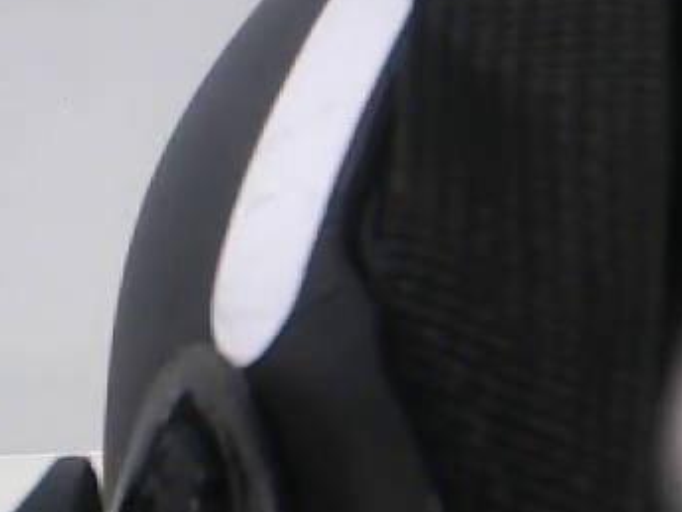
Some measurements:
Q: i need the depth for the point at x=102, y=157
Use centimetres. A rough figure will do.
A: 64cm, roughly.
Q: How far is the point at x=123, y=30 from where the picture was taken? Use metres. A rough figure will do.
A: Roughly 0.57m.
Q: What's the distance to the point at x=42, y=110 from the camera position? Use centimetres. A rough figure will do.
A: It's roughly 62cm from the lens.
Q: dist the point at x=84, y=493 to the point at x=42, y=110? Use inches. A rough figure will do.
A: Somewhere around 22in.
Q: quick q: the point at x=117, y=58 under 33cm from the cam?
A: No
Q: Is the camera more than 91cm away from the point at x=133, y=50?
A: No
